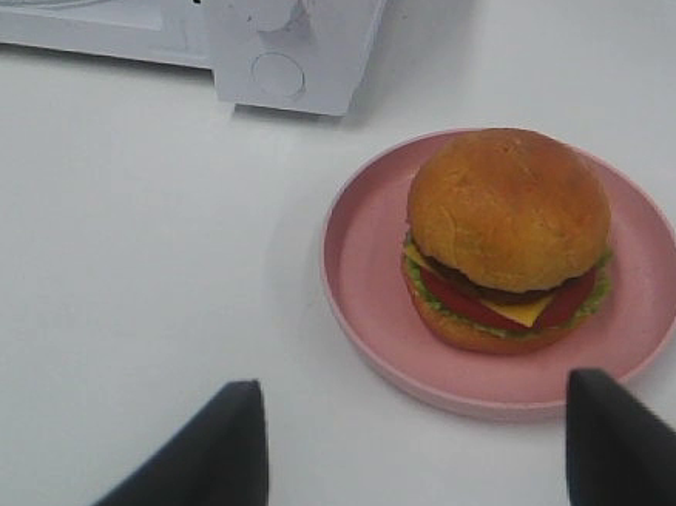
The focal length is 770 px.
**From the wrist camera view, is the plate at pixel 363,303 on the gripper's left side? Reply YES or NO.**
YES

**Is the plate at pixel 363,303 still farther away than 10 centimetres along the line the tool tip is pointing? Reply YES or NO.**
YES

